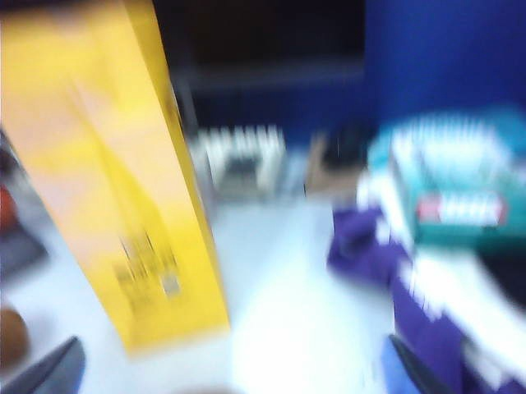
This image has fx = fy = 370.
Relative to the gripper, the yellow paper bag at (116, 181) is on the left.
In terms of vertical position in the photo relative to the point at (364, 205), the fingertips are further down.
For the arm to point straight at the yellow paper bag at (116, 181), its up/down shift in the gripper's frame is 4cm down.
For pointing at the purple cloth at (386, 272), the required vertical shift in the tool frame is down.
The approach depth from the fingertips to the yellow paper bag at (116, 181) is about 16cm.
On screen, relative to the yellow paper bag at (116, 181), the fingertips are lower.
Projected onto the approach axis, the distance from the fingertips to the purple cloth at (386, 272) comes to 18cm.
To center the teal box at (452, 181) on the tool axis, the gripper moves 17cm to the right and 8cm down.
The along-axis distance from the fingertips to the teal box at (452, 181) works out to 24cm.
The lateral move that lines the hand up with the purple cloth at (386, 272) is 11cm to the right.
